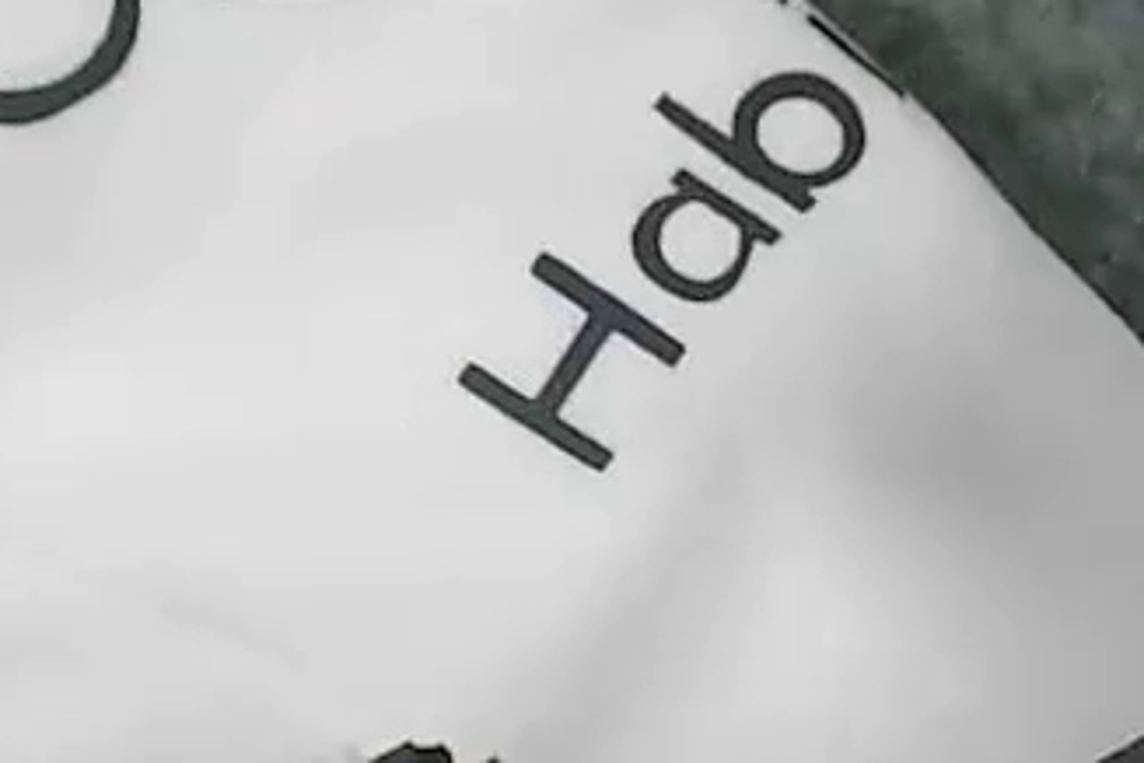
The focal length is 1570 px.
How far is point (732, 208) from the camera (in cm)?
16.1
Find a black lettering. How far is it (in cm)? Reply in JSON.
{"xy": [694, 190], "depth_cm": 16.1}
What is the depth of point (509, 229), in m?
0.162
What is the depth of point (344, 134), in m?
0.161
